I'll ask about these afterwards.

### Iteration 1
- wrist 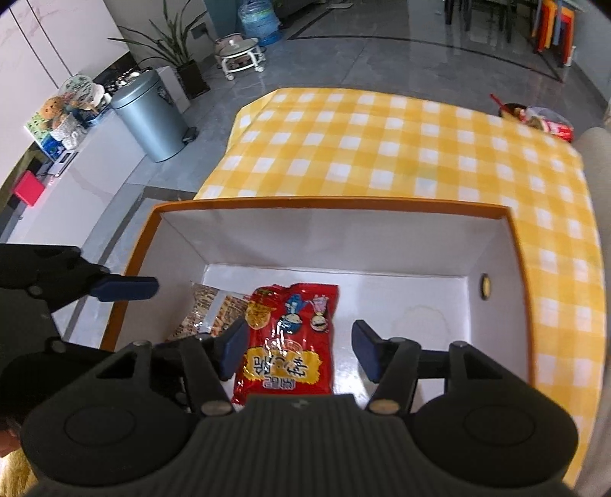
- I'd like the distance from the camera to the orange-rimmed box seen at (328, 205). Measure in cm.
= 20.0
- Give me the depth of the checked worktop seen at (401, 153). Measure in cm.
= 35.3
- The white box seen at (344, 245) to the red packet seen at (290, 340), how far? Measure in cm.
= 9.4
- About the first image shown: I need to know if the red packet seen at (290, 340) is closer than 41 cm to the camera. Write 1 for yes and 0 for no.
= 1

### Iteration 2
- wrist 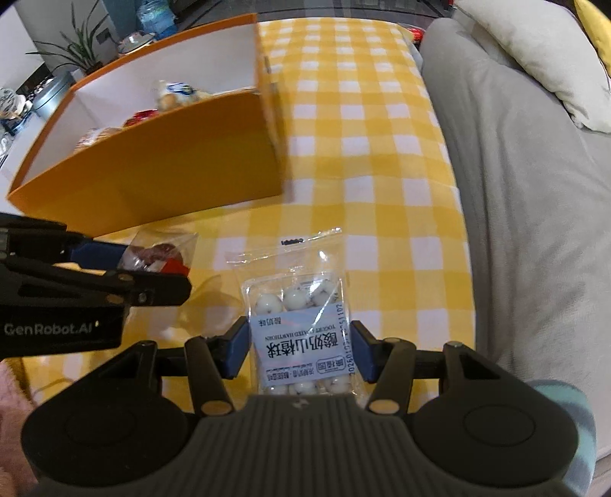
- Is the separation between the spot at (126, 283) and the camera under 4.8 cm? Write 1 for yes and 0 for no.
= 0
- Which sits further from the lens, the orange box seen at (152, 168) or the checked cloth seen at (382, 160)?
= checked cloth
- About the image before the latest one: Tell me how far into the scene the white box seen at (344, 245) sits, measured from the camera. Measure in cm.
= 24.2
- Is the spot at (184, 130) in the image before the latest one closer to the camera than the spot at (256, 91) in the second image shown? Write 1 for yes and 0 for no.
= 0
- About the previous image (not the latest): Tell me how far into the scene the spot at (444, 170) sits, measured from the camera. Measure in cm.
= 32.7
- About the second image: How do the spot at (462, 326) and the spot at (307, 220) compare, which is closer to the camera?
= spot at (462, 326)
